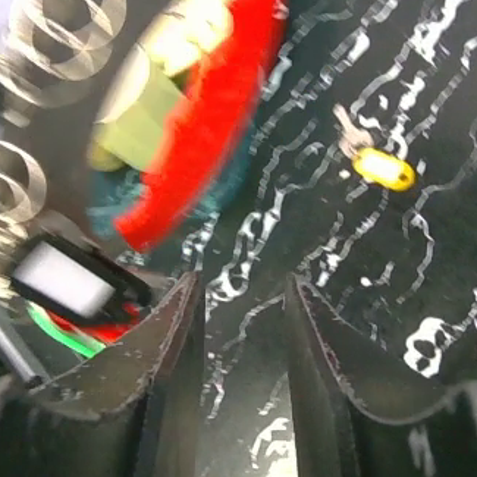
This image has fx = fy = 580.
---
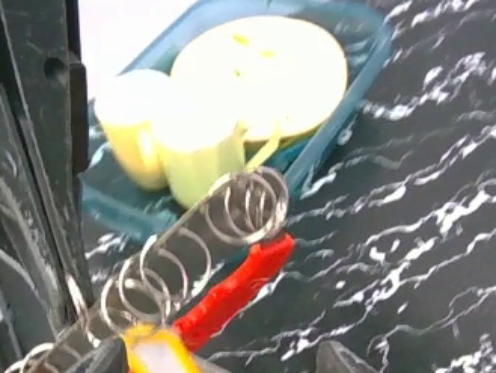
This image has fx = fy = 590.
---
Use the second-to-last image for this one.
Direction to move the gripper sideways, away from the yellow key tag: left.
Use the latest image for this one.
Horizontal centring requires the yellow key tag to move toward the right.
